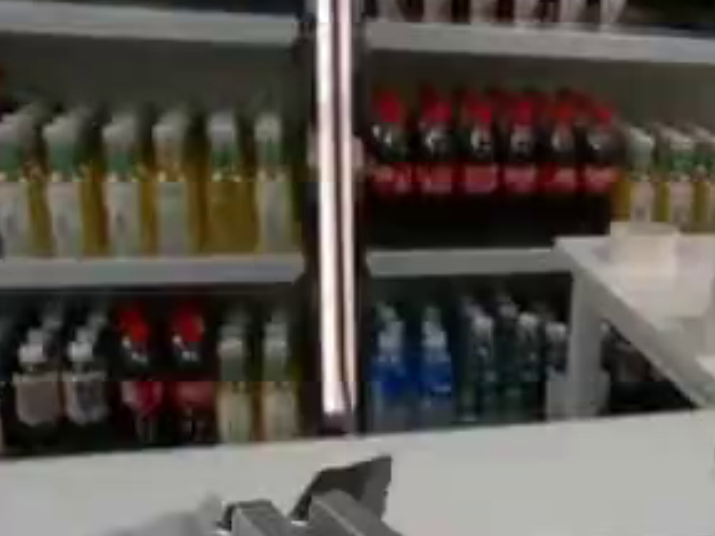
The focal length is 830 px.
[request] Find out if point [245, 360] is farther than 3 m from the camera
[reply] No.
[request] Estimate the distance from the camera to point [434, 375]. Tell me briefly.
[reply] Approximately 1.40 m.
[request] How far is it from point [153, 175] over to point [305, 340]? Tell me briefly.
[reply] Straight line: 0.36 m.
